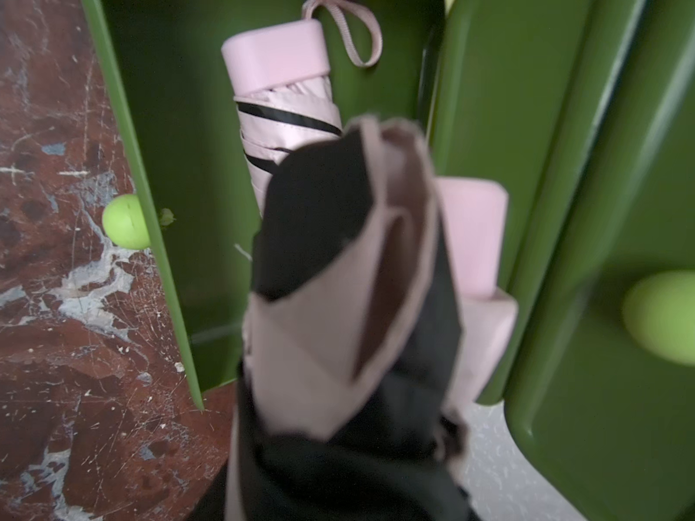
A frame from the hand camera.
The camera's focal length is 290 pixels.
[INFO] depth at point (103, 500): 21.4 centimeters
[INFO] depth at the folded pink umbrella at (278, 76): 14.3 centimeters
[INFO] depth at point (514, 406): 14.7 centimeters
[INFO] depth at point (561, 52): 10.6 centimeters
[INFO] depth at point (225, 73): 15.3 centimeters
[INFO] depth at point (48, 131): 12.8 centimeters
[INFO] point (48, 131) ↔ the folded pink umbrella at (278, 76) distance: 11.0 centimeters
[INFO] measured depth of point (74, 49): 12.4 centimeters
